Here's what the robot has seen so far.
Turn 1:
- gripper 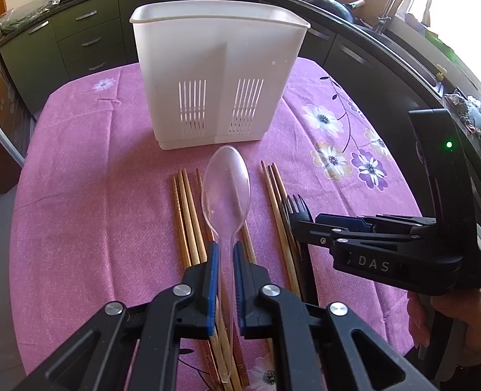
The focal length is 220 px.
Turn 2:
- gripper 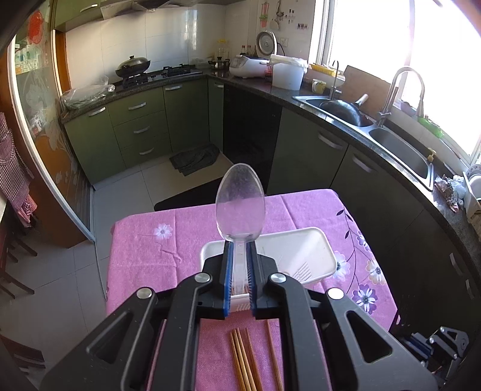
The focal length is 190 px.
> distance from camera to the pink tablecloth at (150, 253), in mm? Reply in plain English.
It's about 338 millimetres away.
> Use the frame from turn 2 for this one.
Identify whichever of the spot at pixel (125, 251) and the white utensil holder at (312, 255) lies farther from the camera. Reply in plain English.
The spot at pixel (125, 251) is the farther one.
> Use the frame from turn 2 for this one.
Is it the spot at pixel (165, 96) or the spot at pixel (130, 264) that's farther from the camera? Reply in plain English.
The spot at pixel (165, 96) lies farther out.
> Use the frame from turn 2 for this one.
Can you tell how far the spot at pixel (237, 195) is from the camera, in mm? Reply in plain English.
I'd estimate 146 millimetres.
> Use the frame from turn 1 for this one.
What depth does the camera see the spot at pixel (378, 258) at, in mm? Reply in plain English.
Roughly 109 millimetres.
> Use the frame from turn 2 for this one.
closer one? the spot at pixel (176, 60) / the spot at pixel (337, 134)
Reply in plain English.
The spot at pixel (337, 134), by the look of it.
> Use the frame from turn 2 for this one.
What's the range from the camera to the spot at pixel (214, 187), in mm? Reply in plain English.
Roughly 1484 millimetres.
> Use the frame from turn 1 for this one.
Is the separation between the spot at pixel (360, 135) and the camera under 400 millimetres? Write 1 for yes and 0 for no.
1
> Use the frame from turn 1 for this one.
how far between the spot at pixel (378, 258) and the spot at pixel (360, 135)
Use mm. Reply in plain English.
approx 285 millimetres
